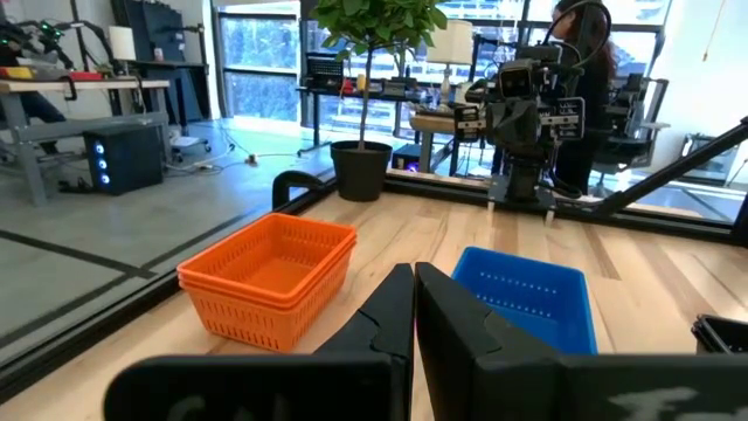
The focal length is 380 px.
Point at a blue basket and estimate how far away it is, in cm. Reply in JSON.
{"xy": [533, 290], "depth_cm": 37.9}
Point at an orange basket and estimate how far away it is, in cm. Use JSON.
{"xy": [282, 247], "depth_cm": 46.0}
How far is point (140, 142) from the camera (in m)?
3.234
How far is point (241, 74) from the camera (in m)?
5.231
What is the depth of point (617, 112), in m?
1.639
